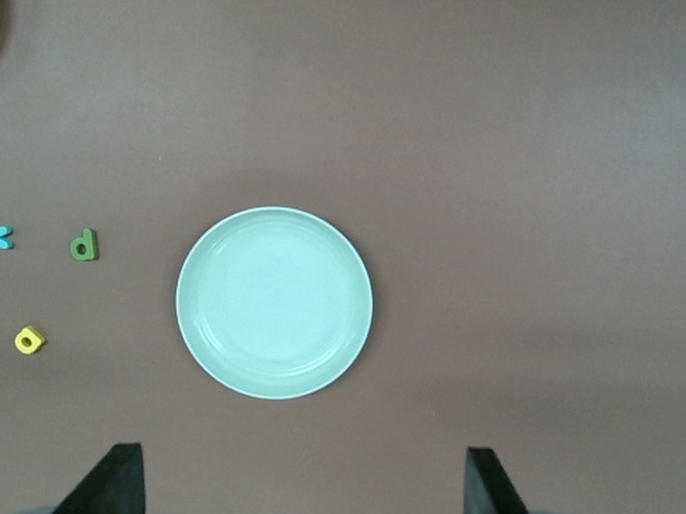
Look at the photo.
Width-wise, the blue plate located at [274, 297] comes in at 19.8 cm.
